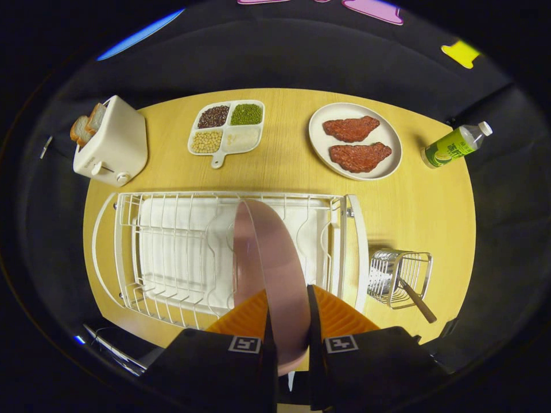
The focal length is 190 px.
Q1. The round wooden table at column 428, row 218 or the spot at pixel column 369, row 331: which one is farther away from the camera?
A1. round wooden table at column 428, row 218

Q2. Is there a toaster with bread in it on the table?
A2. Yes, there is.

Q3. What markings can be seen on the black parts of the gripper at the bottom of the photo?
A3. Each black part has a square black-and-white marker on it.

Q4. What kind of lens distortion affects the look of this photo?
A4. Wide-angle, fisheye-like curving

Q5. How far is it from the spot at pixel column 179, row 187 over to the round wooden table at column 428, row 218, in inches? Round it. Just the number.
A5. 21

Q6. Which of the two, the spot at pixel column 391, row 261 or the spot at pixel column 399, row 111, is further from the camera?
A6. spot at pixel column 399, row 111

